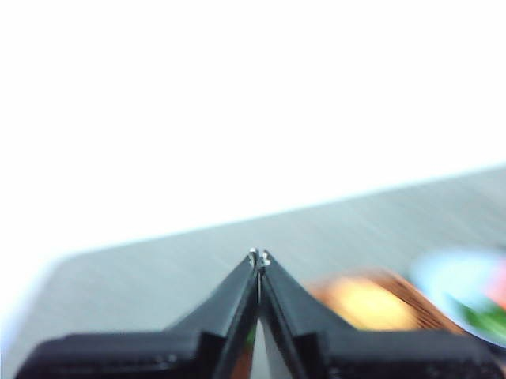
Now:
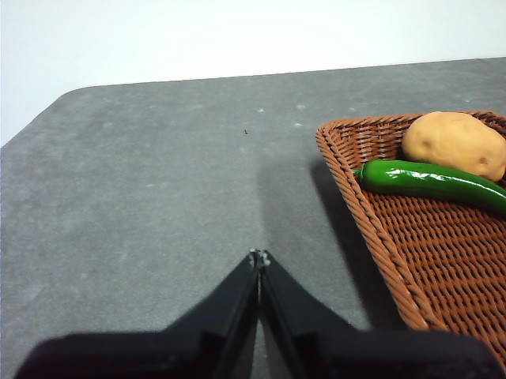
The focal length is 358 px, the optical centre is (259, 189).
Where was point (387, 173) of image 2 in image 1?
hidden
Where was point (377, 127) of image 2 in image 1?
hidden
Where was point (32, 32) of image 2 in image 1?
out of view
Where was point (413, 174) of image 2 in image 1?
hidden
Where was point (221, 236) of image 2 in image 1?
out of view
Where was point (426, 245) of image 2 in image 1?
out of view
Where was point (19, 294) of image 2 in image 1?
out of view
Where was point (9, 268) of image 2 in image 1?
out of view
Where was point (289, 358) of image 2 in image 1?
on the gripper
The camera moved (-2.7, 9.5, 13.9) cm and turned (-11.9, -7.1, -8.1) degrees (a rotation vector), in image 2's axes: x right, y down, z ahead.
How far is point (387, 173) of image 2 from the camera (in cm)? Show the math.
Same point in image 1: hidden, so can't triangulate
Depth: about 32.9 cm
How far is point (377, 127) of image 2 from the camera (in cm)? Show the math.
Same point in image 1: hidden, so can't triangulate
Depth: about 37.0 cm
